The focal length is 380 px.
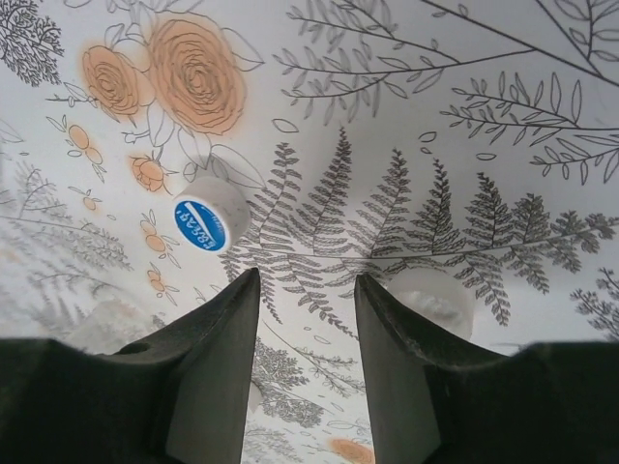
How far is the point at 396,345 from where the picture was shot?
0.079 m

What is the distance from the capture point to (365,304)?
121mm

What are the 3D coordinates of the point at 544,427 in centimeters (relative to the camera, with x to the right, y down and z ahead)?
(2.2, 1.8, 3.5)

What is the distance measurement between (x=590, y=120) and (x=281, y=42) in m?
0.084

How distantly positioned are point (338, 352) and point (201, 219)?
9.5 cm

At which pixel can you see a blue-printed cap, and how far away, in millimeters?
(205,222), 150 millimeters

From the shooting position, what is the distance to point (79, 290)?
0.904ft

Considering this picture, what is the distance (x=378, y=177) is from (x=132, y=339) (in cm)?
23.5

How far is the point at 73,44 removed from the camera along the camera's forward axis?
143 mm

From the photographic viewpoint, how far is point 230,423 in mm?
96

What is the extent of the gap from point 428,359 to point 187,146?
12.3cm

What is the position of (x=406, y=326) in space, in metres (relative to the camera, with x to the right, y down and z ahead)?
(0.023, 0.023, 0.090)

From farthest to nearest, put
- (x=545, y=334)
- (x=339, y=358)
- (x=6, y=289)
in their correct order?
(x=6, y=289), (x=339, y=358), (x=545, y=334)

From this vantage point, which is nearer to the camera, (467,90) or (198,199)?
(467,90)

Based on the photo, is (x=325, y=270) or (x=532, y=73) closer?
(x=532, y=73)

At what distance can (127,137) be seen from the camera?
0.161 metres

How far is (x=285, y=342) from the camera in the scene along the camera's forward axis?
8.02 inches

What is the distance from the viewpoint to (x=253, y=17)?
0.362ft
